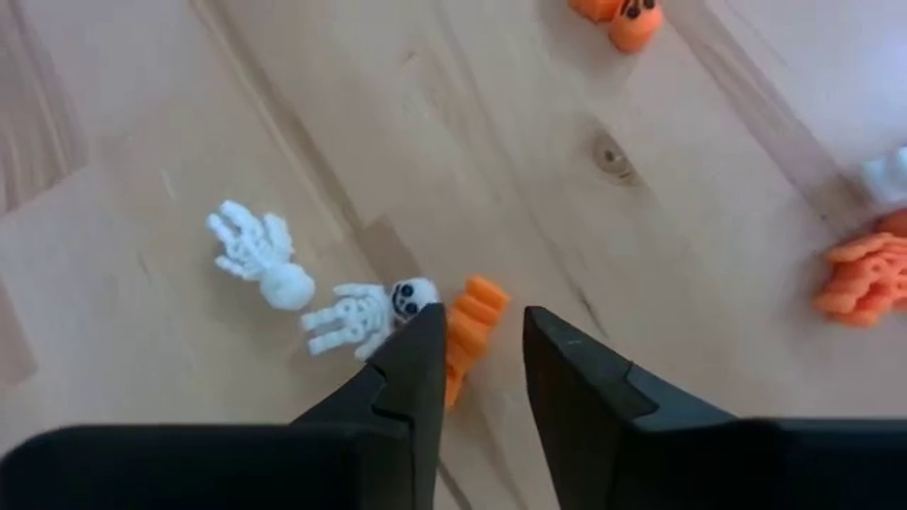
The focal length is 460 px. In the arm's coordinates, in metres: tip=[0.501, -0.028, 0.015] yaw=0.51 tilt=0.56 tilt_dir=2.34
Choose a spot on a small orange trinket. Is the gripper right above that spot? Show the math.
Small orange trinket: pixel (472, 325)
Where the gripper would land: (494, 330)
Gap right in the picture ≈ -0.006 m
Gap up in the picture ≈ 0.001 m
Picture right, in the arm's axes = (cos(yaw), sin(yaw)) = (cos(0.51), sin(0.51)) = (0.873, 0.488)
Picture up, in the arm's axes = (-sin(yaw), cos(yaw)) = (-0.488, 0.873)
Move = gap right × picture right + gap up × picture up = -0.006 × (0.873, 0.488) + 0.001 × (-0.488, 0.873) = (-0.006, -0.002) m
Goal = tip + move = (0.501, -0.028) + (-0.006, -0.002) = (0.495, -0.030) m
Length of the move = √((-0.006)² + (-0.002)²) = 0.006 m
Lined up (within 0.02 m)? 0.006 < 0.02, so yes
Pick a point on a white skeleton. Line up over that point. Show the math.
White skeleton: pixel (363, 315)
Where the gripper would land: (494, 330)
Gap right in the picture ≈ -0.033 m
Gap up in the picture ≈ 0.004 m
Picture right, in the arm's axes = (cos(yaw), sin(yaw)) = (cos(0.51), sin(0.51)) = (0.873, 0.488)
Picture up, in the arm's axes = (-sin(yaw), cos(yaw)) = (-0.488, 0.873)
Move = gap right × picture right + gap up × picture up = -0.033 × (0.873, 0.488) + 0.004 × (-0.488, 0.873) = (-0.031, -0.013) m
Goal = tip + move = (0.501, -0.028) + (-0.031, -0.013) = (0.470, -0.041) m
Length of the move = √((-0.031)² + (-0.013)²) = 0.034 m
Lined up before the move (within 0.02 m)? 0.034 ≥ 0.02, so no
